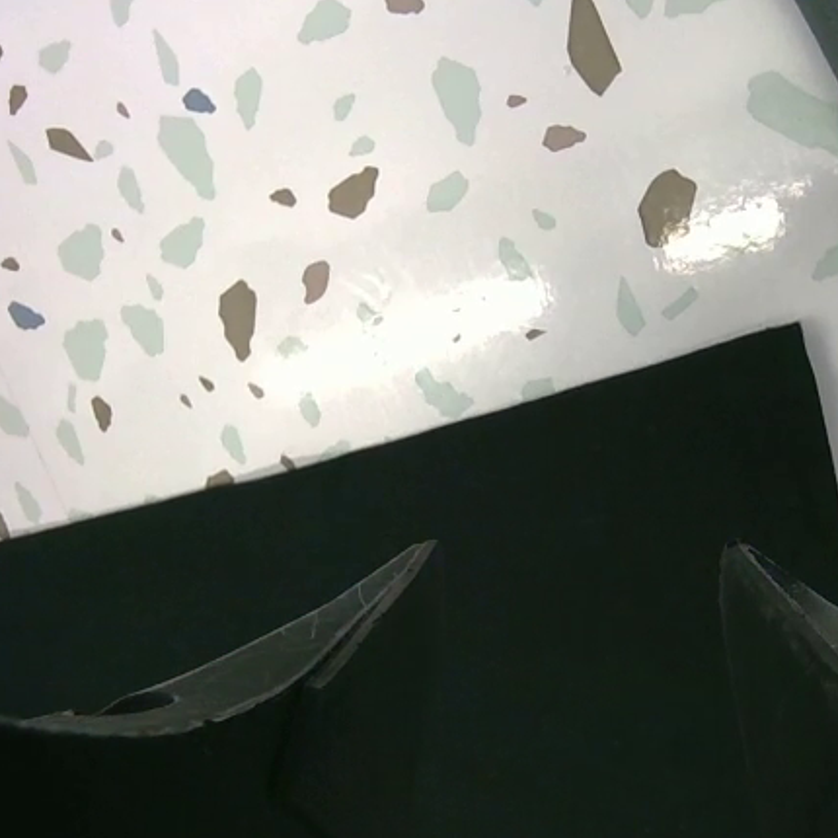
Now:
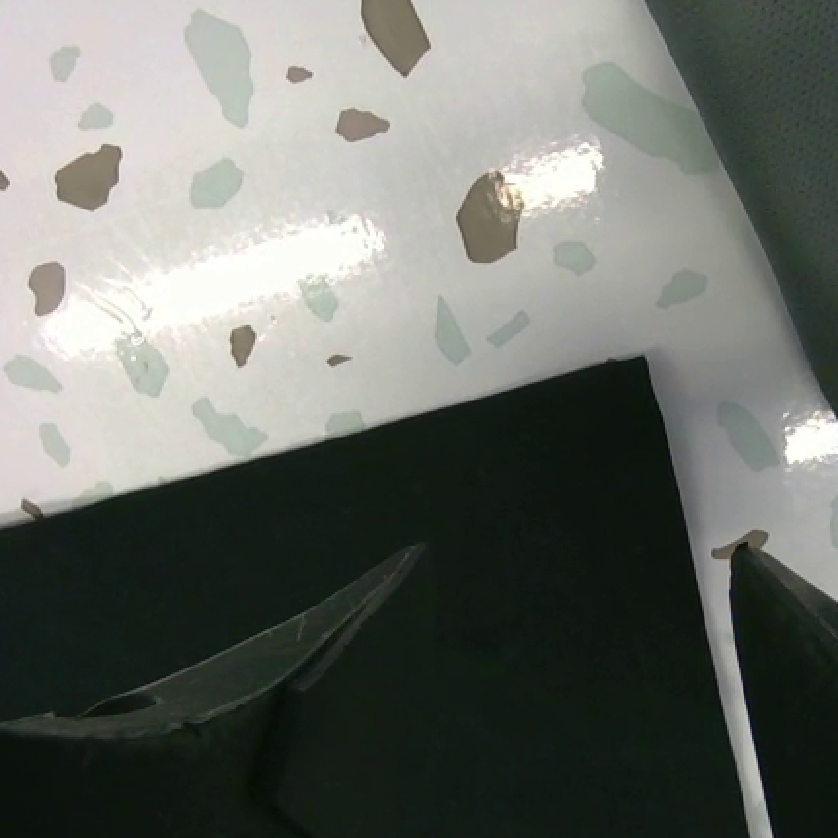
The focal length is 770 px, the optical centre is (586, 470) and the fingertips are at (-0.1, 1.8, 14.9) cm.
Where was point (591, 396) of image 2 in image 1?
[750, 360]
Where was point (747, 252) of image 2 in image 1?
out of view
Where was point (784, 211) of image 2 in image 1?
out of view
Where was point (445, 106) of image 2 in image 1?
[631, 117]
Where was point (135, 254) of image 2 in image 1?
[382, 251]
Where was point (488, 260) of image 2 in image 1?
[663, 244]
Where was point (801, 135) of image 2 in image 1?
out of view
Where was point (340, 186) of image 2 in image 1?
[543, 188]
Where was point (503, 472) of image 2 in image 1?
[671, 430]
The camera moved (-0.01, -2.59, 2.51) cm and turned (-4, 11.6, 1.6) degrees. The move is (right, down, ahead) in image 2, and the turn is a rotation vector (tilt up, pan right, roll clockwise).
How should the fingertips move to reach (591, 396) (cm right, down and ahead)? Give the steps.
Match in image 1: (750, 360)
Lens distortion: small
Without the rotation = (750, 360) rotated by (4, -11.6, -1.6) degrees = (589, 305)
Parallax in y = 305 - 396 = -91 px
Pixels from centre = 305 - 470 = -165 px
Depth = (focal length * move down - pixels from centre * move ahead) / parallax = (770 * (-2.59) - (-165) * 2.51) / (-91) = (-1994.3 - (-414.15)) / (-91) = -1580.15 / (-91) = 17.4 cm
Right of the camera = (x - centre x) * depth / focal length = (591 - 586) * 17.4 / 770 = 0.1 cm
Down from the camera = (y - centre y) * depth / focal length = (396 - 470) * 17.4 / 770 = -1.7 cm
Offset = (right, down, depth) - fingertips = (0.1, -1.7, 17.4) - (-0.1, 1.8, 14.9) = (0.2, -3.5, 2.5) cm
Between the fingers? no
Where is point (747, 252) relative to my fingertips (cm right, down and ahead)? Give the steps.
Match in image 1: out of view, so can't triangulate
Estimated depth ≈ 16.2 cm
Right of the camera = (x - centre x) * depth / focal length = (747 - 586) * 16.2 / 770 = 3.4 cm
Down from the camera = (y - centre y) * depth / focal length = (252 - 470) * 16.2 / 770 = -4.6 cm
Offset = (right, down, depth) - fingertips = (3.4, -4.6, 16.2) - (-0.1, 1.8, 14.9) = (3.5, -6.4, 1.3) cm
Between the fingers? no
